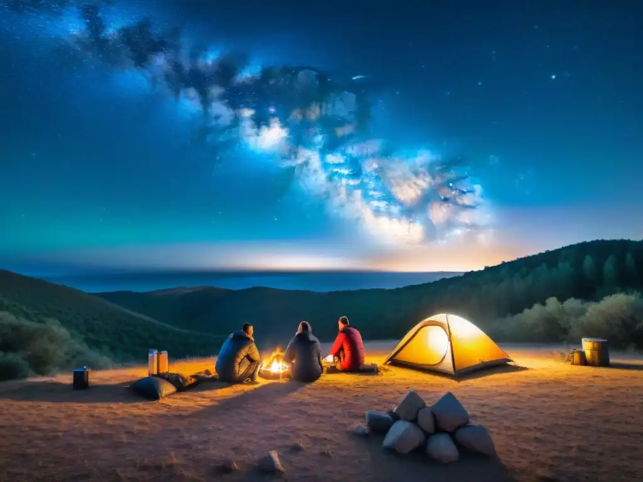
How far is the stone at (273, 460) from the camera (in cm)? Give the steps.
Edge pixels: (258, 467), (283, 467)
True size: about 30.0 cm
Size in pixels = 283 - 258 = 25 px
Focal length: about 430 px
Distance = focal length * true size / size in pixels = 430 * 30.0 / 25 = 516.0 cm
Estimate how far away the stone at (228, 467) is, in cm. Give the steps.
Edge pixels: (218, 467), (238, 467)
True size: about 23.7 cm
Size in pixels = 238 - 218 = 20 px
Distance = focal length * true size / size in pixels = 430 * 23.7 / 20 = 509.6 cm
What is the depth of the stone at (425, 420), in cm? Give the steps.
Edge pixels: (425, 406), (429, 434)
True size: about 37.8 cm
Size in pixels = sqrt((429 - 425)^2 + (434 - 406)^2) = 28 px
Distance = focal length * true size / size in pixels = 430 * 37.8 / 28 = 580.5 cm
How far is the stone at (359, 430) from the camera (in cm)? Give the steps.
Edge pixels: (352, 428), (369, 434)
True size: about 26.7 cm
Size in pixels = sqrt((369 - 352)^2 + (434 - 428)^2) = 18 px
Distance = focal length * true size / size in pixels = 430 * 26.7 / 18 = 637.8 cm
